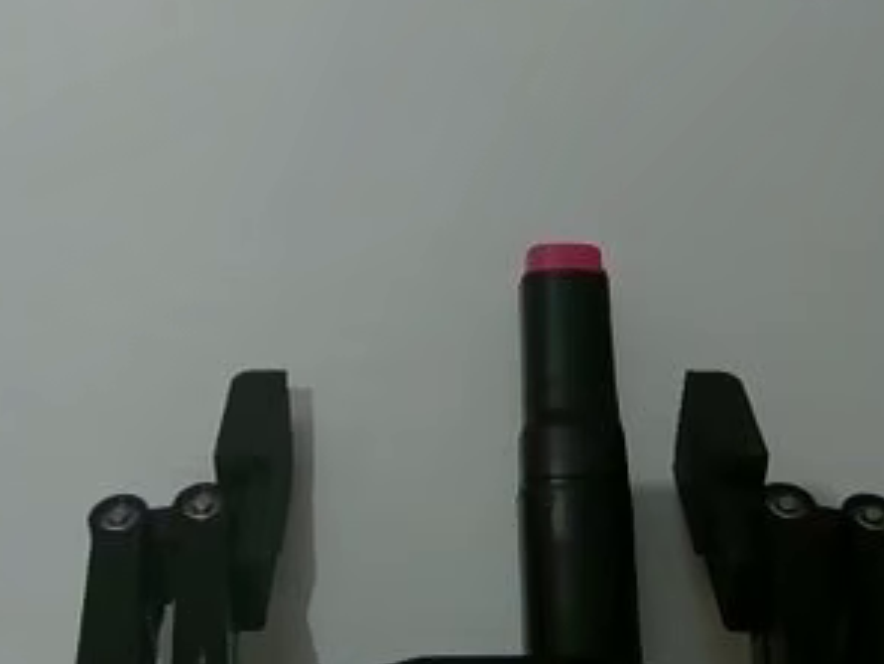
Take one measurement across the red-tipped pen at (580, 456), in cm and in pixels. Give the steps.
Actual size ~ 1.4 cm
Edges: (520, 459), (627, 455)
Size in pixels = sqrt((627 - 520)**2 + (459 - 455)**2) = 107 px
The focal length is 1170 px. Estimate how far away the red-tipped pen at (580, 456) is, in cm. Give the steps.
Distance = focal length * actual size / size in pixels = 1170 * 1.4 / 107 = 15.3 cm
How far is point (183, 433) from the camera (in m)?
0.18
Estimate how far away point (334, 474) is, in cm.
17.4
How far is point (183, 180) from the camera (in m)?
0.20
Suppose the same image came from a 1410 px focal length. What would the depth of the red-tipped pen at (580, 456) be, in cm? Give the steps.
Distance = focal length * actual size / size in pixels = 1410 * 1.4 / 107 = 18.4 cm
